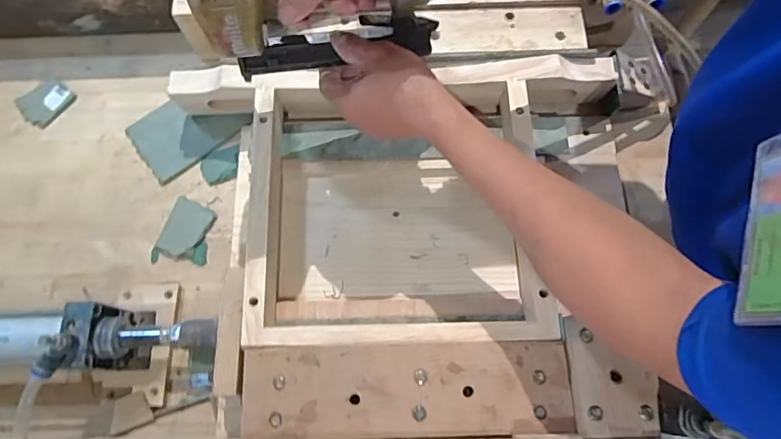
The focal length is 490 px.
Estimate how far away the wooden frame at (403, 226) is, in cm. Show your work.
Edge pixels: (243, 309), (558, 309)
Physical size ≈ 33.0 cm
Size in the image = 558 - 243 = 315 px
Distance from the camera = focal length · physical size / size in the image = 490 · 33.0 / 315 = 51.3 cm
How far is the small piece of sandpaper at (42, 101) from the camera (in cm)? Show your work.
Edge pixels: (25, 119), (64, 84)
Physical size ≈ 6.7 cm
Size in the image = √((64 - 25)² + (119 - 84)²) = 52 px
Distance from the camera = focal length · physical size / size in the image = 490 · 6.7 / 52 = 63.1 cm
